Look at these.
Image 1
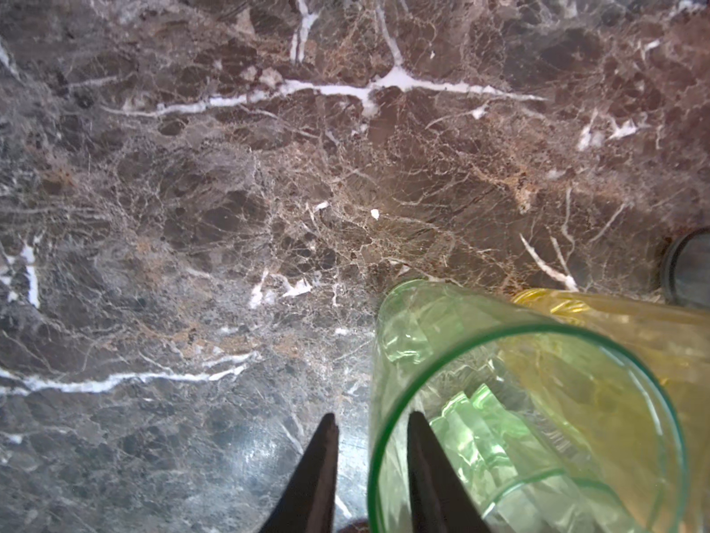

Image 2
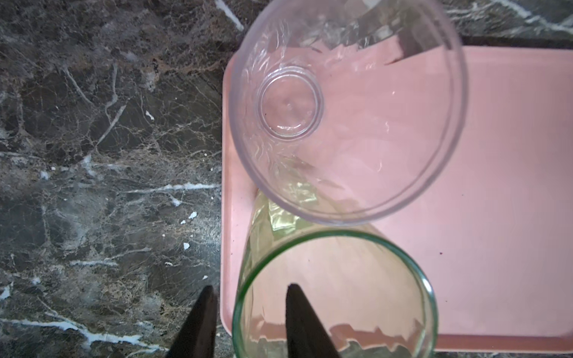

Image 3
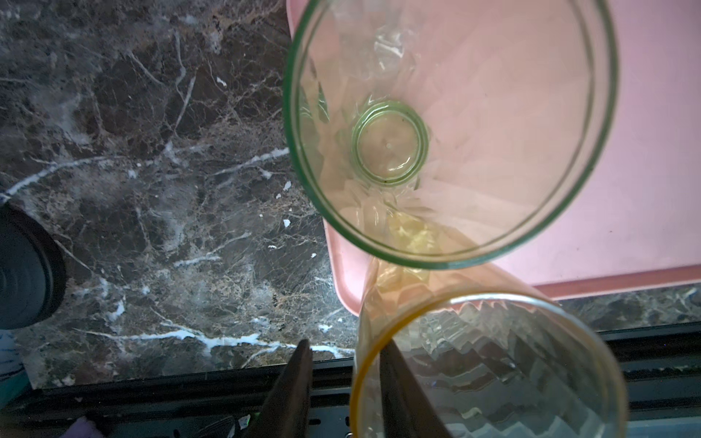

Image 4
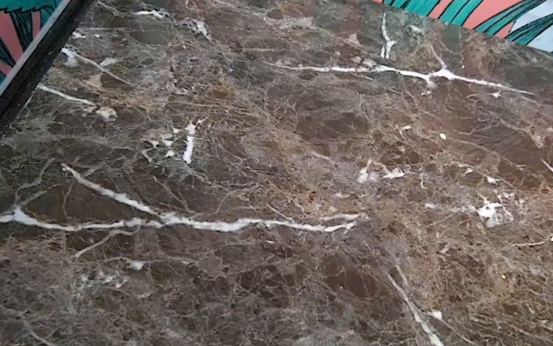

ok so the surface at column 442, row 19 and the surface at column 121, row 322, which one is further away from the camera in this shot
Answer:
My answer is the surface at column 442, row 19.
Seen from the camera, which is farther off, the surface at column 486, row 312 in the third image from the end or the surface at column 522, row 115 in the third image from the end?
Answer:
The surface at column 486, row 312 in the third image from the end, it's more distant.
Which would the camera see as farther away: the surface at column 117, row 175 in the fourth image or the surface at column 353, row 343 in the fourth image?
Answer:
The farther one is the surface at column 117, row 175 in the fourth image.
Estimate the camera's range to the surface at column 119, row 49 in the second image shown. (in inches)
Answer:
It's roughly 7.6 inches from the lens.
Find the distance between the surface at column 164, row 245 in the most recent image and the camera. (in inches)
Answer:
The camera is 13.6 inches from the surface at column 164, row 245 in the most recent image.
